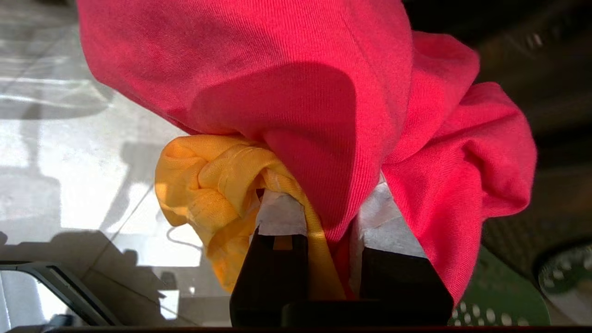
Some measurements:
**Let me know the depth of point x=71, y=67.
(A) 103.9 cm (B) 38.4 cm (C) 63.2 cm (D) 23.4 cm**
(C) 63.2 cm

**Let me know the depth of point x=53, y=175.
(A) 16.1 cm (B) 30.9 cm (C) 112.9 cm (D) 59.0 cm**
(D) 59.0 cm

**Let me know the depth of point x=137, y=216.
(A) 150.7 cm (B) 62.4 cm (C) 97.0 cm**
(B) 62.4 cm

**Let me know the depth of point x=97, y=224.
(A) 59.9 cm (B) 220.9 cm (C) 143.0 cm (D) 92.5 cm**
(A) 59.9 cm

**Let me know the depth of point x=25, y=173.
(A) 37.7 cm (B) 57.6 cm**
(B) 57.6 cm

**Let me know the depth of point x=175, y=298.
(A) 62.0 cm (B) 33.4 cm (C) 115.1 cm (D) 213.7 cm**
(A) 62.0 cm

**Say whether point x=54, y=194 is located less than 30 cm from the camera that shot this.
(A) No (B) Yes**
(A) No

